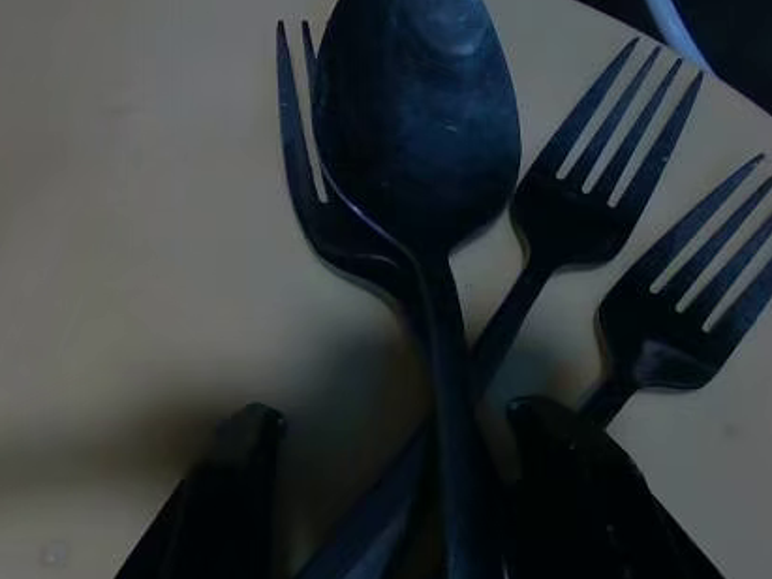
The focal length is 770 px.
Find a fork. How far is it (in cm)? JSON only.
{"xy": [660, 339], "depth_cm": 13.3}
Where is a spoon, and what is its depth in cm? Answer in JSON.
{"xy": [417, 121], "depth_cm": 12.5}
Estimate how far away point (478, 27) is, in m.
0.132
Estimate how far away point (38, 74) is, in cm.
12.4
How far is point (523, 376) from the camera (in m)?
0.123
